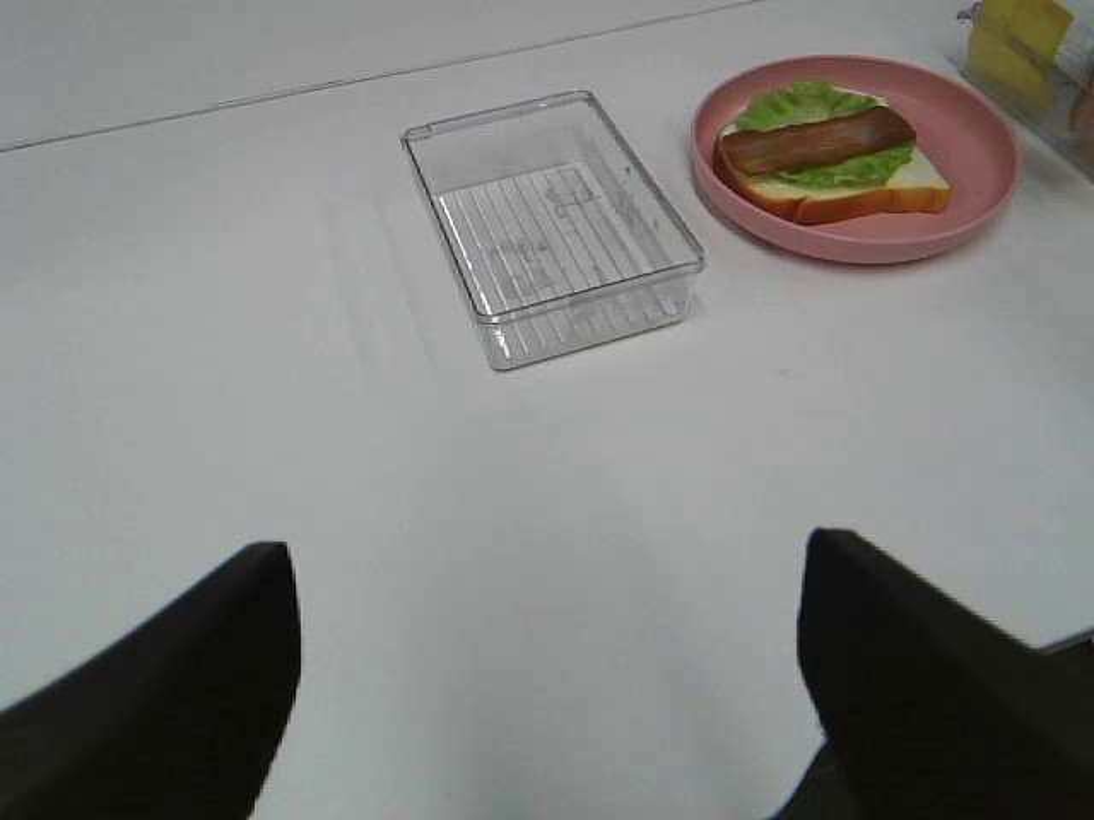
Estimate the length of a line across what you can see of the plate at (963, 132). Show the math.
Actual size ≈ 20.4 cm
Edges: (693, 160), (1021, 160)
Apparent size = 1021 - 693 = 328 px
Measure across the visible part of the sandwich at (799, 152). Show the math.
Actual size ≈ 13.4 cm
Edges: (715, 152), (922, 152)
Apparent size = 922 - 715 = 207 px
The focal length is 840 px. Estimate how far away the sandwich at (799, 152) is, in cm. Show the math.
Distance = focal length × actual size / apparent size = 840 × 13.4 / 207 = 54.4 cm
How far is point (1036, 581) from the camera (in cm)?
38.1
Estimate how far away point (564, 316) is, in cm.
46.8
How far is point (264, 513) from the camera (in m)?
0.419
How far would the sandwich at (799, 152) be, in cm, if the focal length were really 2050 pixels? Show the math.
Distance = focal length × actual size / apparent size = 2050 × 13.4 / 207 = 132.7 cm
